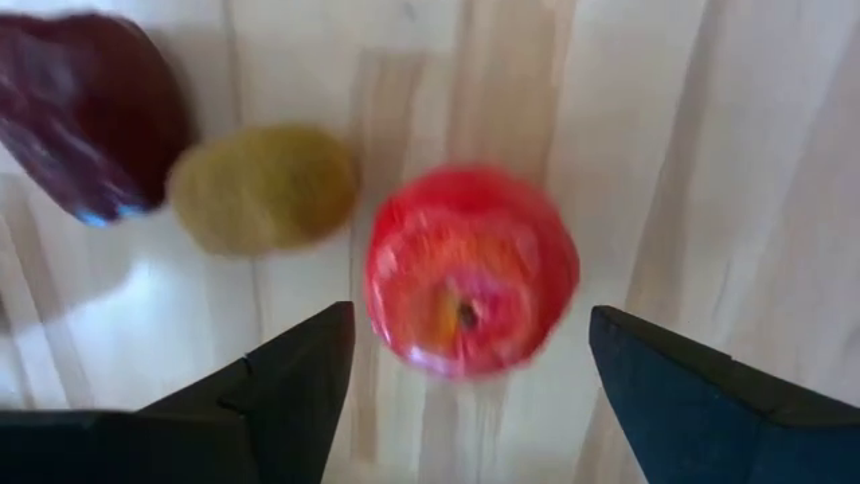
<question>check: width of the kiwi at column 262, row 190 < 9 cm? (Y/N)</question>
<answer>Y</answer>
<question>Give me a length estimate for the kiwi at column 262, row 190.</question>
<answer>7.1 cm</answer>
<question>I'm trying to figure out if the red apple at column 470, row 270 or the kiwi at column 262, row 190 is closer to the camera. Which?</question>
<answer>The red apple</answer>
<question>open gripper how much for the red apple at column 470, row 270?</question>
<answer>6.6 cm</answer>
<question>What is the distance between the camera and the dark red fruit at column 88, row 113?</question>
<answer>15.8 cm</answer>
